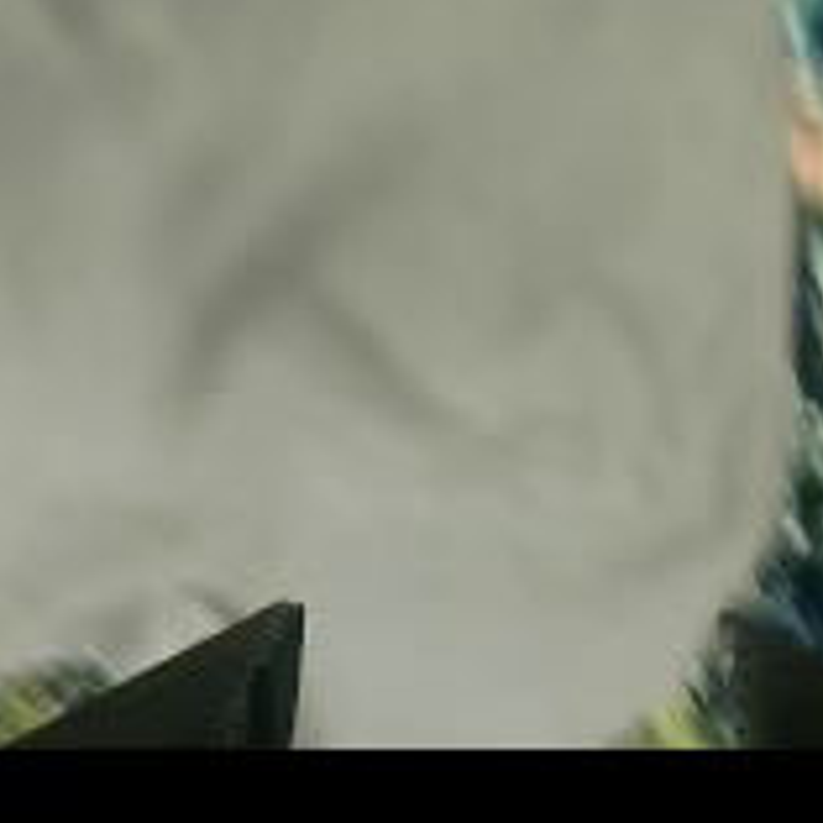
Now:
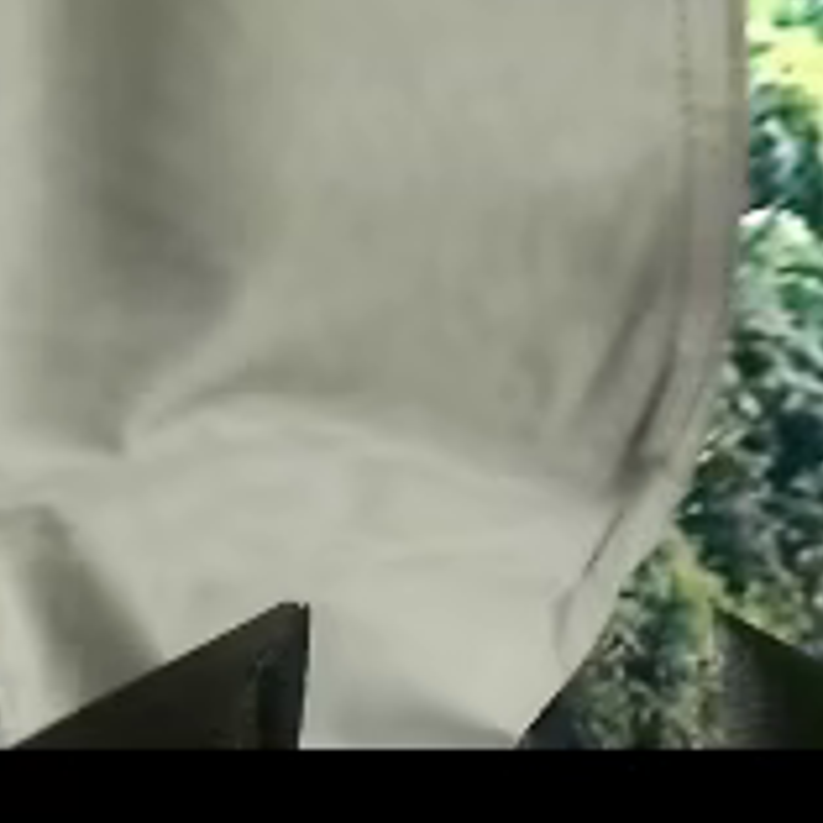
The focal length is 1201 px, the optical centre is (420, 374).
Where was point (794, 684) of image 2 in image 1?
on the gripper
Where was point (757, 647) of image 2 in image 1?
on the gripper
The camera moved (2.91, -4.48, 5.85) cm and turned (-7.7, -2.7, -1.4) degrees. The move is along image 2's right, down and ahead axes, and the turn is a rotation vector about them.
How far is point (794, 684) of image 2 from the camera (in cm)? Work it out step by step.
Match in image 1: it moves with the camera, so can't triangulate
Depth by eye ≈ 15.1 cm
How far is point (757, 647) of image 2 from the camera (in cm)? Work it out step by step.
Match in image 1: it moves with the camera, so can't triangulate
Depth by eye ≈ 16.6 cm
